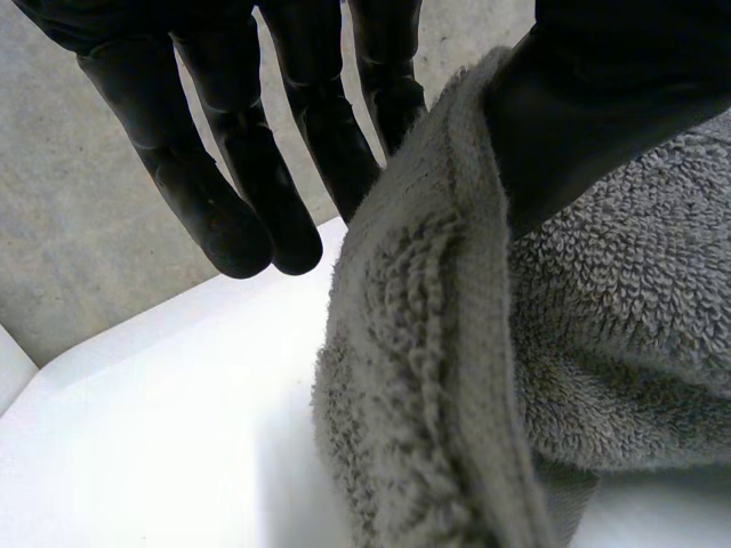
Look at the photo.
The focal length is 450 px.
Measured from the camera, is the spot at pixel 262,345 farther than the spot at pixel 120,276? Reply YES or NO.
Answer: NO
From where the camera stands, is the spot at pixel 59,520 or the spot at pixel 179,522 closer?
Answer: the spot at pixel 179,522
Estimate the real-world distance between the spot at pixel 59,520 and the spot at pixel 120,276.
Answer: 38.3cm
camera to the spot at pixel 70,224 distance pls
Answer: 56.7cm
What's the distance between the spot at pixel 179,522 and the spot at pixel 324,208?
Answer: 48.0cm
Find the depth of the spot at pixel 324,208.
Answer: 65.7cm
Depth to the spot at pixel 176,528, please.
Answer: 23.8cm
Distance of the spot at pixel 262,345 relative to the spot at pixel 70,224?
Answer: 36.2cm
